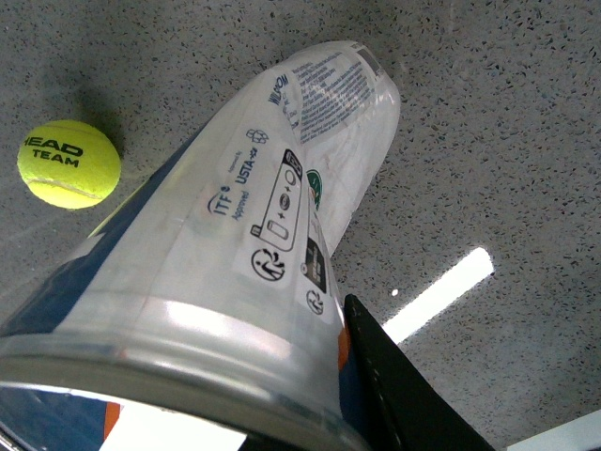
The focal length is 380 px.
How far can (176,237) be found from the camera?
0.224 ft

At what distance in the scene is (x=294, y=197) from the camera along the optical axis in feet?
0.288

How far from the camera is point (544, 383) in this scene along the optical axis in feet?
0.973

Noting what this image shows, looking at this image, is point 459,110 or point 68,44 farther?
point 68,44

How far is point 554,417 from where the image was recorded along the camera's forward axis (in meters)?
0.309

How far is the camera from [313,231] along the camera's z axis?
8.7 centimetres

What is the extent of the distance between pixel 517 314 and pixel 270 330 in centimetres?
27.1

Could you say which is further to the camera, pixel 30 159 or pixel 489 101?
pixel 30 159

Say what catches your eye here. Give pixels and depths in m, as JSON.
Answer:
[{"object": "tennis can", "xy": [253, 216], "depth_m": 0.076}]

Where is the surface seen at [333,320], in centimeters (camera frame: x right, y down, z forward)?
(0.7, 1.8, 7.7)

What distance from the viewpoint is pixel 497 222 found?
248mm

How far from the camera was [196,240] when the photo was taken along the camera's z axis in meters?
0.068

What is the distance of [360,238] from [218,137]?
0.654ft

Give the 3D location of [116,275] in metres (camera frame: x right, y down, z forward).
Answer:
(-0.031, 0.008, 0.064)

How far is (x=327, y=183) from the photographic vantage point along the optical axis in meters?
0.150

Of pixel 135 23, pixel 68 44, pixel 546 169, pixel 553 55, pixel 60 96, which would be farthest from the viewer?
pixel 60 96

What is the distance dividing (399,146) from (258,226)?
0.189 meters

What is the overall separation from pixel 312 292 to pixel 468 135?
19.6cm
